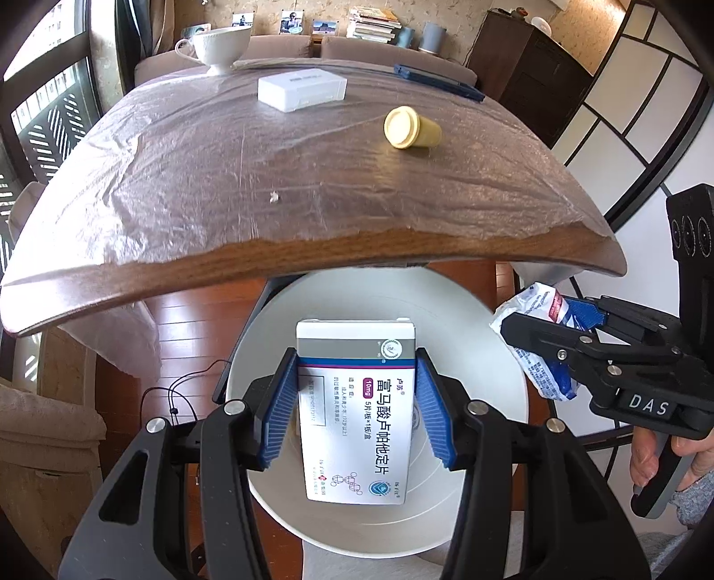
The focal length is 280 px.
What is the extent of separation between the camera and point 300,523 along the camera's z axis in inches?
6.15

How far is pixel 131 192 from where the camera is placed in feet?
0.445

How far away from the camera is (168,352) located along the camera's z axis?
2.769ft

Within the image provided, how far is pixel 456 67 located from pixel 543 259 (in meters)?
1.639

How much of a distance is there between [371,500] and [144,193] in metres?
0.229

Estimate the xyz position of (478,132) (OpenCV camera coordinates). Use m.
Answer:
(0.156, -0.200, 0.278)

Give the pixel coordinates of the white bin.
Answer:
(495,341)

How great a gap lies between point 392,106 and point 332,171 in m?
0.168

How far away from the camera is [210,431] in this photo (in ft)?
0.204

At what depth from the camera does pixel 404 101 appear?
282mm

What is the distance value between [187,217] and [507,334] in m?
0.193

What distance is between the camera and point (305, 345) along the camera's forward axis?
0.115 metres

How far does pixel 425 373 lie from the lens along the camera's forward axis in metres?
0.103

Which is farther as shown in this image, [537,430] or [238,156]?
[238,156]

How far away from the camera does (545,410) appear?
85.6 cm

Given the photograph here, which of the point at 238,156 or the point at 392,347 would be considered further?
the point at 238,156

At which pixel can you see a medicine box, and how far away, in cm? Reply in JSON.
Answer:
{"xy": [354, 420], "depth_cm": 11.2}

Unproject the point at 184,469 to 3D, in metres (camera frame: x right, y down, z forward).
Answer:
(-0.052, 0.055, 0.059)

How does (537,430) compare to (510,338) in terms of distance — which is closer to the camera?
(537,430)
